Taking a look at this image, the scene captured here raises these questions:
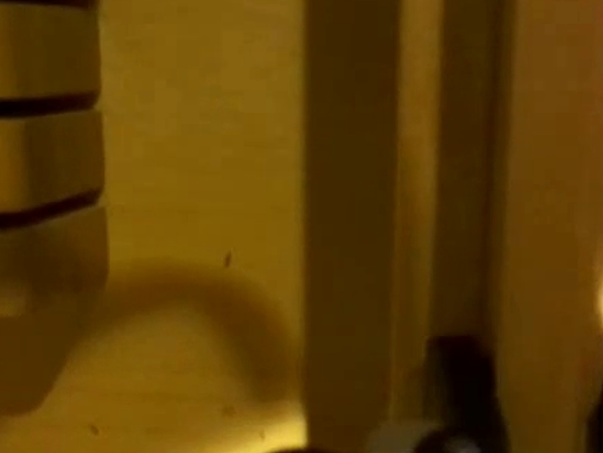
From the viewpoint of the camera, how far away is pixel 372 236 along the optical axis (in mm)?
204

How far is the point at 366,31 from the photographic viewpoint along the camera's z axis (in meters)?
0.20

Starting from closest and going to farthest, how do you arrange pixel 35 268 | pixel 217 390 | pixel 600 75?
pixel 600 75, pixel 35 268, pixel 217 390

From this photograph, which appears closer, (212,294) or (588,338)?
(588,338)

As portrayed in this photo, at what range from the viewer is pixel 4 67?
18.5cm

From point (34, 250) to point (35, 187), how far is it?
0.46 inches

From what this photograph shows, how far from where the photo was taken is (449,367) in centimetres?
15.2

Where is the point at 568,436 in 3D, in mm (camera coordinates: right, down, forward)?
(41, 33, 154)

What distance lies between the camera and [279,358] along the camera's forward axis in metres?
0.21

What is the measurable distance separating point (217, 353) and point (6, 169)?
0.191 feet

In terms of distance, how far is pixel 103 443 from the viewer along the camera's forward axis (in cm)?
22.6

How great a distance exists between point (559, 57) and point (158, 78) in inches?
3.49

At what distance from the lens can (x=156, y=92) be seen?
8.12 inches

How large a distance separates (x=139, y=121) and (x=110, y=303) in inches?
1.54

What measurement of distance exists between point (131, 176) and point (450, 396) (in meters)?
0.09

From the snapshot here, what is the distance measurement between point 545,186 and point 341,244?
64 mm

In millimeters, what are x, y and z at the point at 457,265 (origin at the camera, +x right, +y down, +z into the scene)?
(25, 6, 164)

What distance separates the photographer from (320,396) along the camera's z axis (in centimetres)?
21.4

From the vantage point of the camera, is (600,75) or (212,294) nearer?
(600,75)

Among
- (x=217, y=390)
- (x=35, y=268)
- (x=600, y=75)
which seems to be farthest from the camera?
(x=217, y=390)

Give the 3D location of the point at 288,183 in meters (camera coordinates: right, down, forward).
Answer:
(-0.002, -0.008, 0.205)

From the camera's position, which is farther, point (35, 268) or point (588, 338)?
point (35, 268)

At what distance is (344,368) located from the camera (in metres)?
0.21
